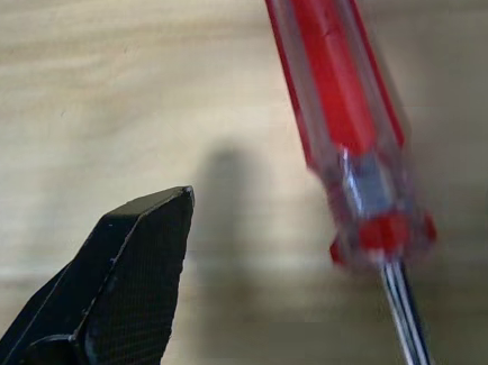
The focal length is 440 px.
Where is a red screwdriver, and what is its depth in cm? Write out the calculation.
Location: (348, 126)
Edges: (327, 197), (408, 175)
Apparent span = sqrt((408 - 327)^2 + (197 - 175)^2) = 84 px
True span: about 1.9 cm
Distance from the camera = focal length * true span / apparent span = 440 * 1.9 / 84 = 10.0 cm
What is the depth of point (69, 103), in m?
0.15
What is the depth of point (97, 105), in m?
0.14
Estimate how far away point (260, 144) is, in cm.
12.6
